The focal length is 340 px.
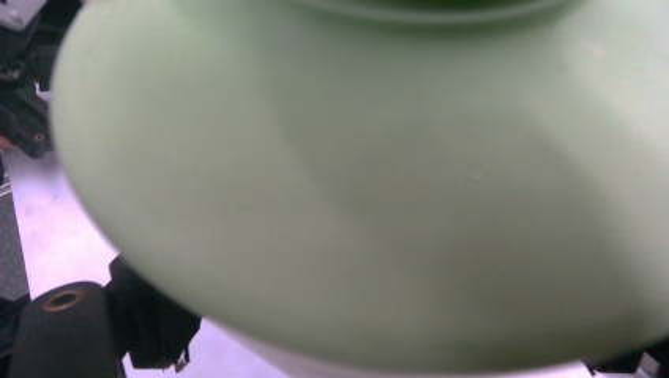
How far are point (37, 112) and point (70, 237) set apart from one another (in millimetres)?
95

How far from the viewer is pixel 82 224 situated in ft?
0.875

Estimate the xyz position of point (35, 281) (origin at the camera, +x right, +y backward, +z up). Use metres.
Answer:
(-0.214, -0.244, -0.067)

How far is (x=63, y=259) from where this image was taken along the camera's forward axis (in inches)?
9.91

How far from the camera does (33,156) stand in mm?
249

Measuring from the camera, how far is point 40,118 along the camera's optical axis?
248mm

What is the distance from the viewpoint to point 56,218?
0.887 feet

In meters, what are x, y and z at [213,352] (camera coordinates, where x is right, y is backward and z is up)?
(-0.076, -0.215, -0.103)

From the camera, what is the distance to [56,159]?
300mm

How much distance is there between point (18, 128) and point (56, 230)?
0.260 feet

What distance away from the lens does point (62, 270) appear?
0.812 ft

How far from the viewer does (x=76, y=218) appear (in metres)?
0.270

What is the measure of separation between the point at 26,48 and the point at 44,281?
17.4 centimetres

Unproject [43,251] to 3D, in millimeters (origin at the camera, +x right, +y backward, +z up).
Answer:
(-218, -256, -47)

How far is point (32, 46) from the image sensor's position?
0.851ft
